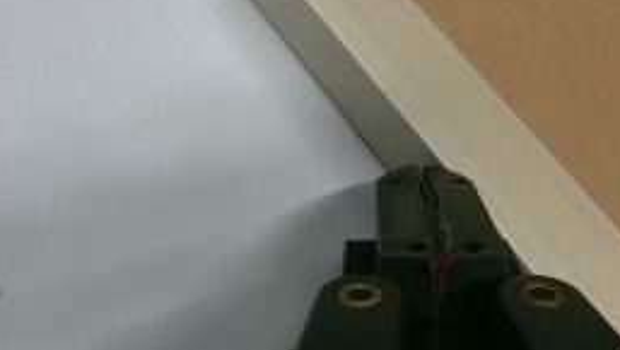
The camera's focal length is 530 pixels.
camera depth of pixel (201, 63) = 13.0 cm
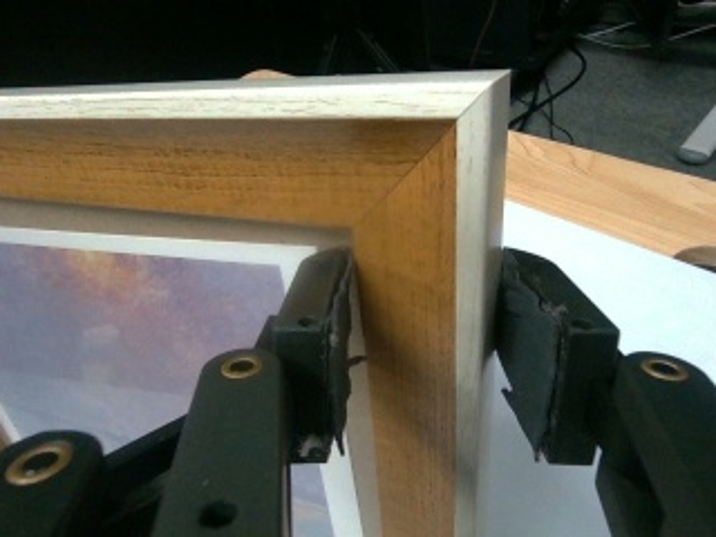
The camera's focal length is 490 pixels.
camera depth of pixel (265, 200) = 9.4 cm
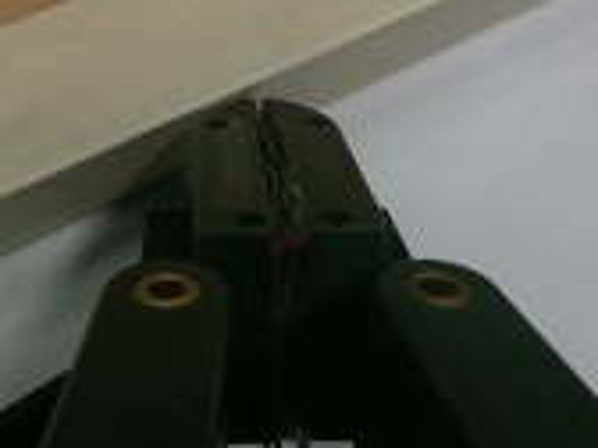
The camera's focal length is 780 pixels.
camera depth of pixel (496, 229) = 13.8 cm
